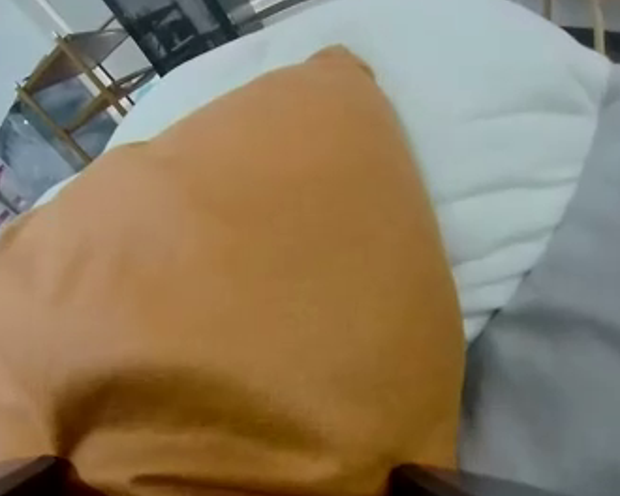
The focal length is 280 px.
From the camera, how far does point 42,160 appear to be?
3.897 ft

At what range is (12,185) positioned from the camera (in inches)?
58.66

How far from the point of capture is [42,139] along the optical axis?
1.102m

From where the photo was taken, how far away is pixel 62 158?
1200mm

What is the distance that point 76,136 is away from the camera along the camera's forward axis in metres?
1.288

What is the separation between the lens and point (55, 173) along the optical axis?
126.0 centimetres

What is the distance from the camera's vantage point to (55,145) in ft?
3.805
